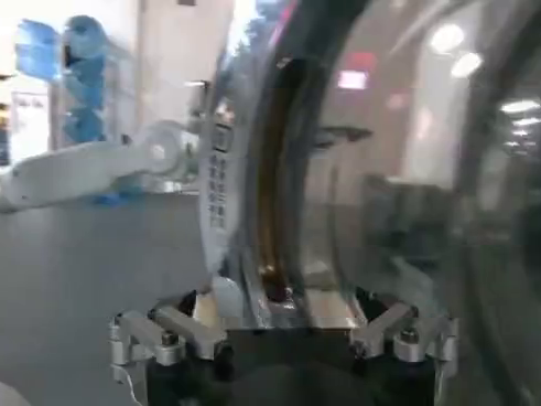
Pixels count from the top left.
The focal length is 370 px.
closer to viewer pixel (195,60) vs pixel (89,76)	Pixel (89,76)
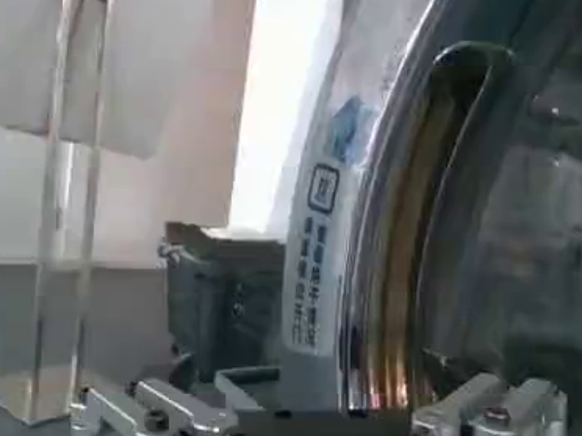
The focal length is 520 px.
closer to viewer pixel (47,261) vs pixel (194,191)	Pixel (47,261)
